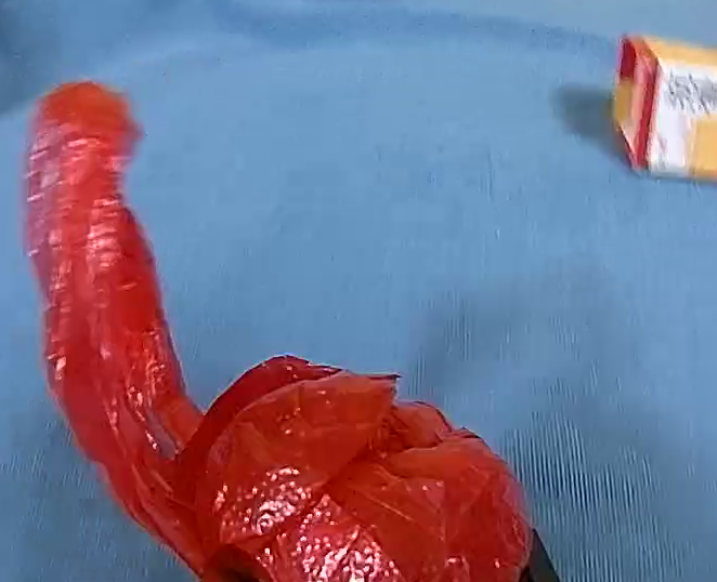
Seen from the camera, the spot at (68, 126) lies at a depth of 9.8 centimeters.
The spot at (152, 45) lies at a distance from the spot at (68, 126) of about 34.0 centimeters.
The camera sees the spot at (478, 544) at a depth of 8.9 centimeters.
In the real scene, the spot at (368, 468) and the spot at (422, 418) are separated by 1.8 centimeters, point to point.
